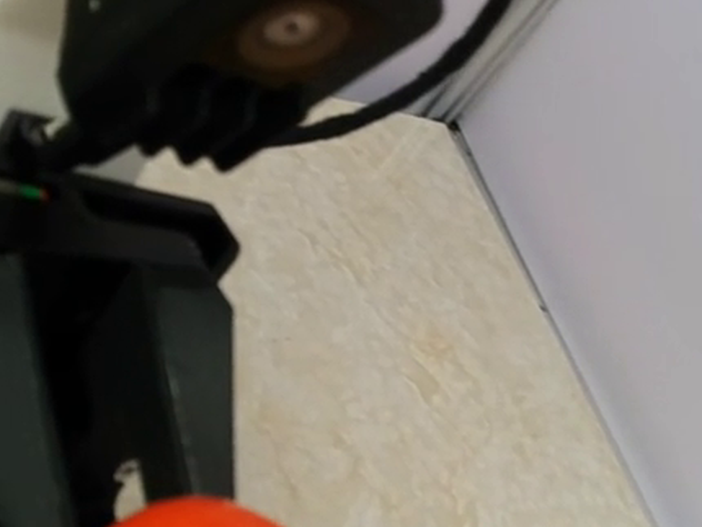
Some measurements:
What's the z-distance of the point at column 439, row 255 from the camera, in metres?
About 0.77 m.
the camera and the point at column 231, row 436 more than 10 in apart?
No.
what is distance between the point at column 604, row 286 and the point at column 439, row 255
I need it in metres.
About 0.17 m.
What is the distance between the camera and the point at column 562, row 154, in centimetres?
About 85 cm.
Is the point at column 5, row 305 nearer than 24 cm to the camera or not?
Yes.
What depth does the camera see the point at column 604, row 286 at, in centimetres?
About 80 cm.
